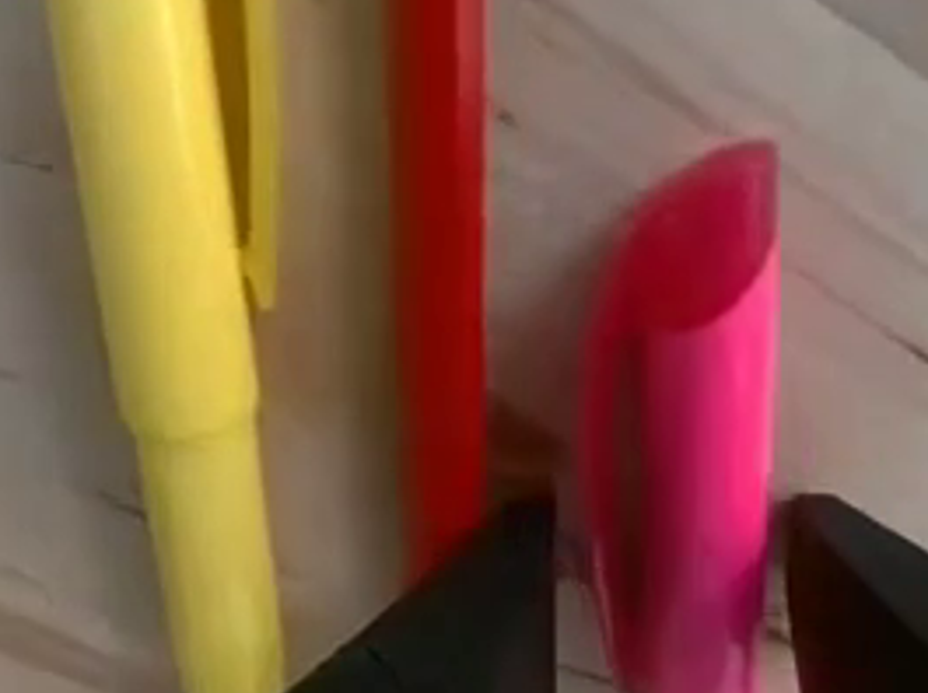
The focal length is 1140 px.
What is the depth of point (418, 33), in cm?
8.8
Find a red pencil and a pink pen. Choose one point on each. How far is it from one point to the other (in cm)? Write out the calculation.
Red pencil: at (442, 96), depth ~ 9.0 cm
Pink pen: at (677, 397), depth ~ 9.3 cm
Offset across the image ~ 3.0 cm
Depth offset = 9.3 - 9.0 = 0.3 cm
Total distance = sqrt(offset across the image**2 + depth offset**2) = sqrt(3.0**2 + 0.3**2) = 3.0 cm
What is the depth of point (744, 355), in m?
0.093
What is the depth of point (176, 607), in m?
0.103
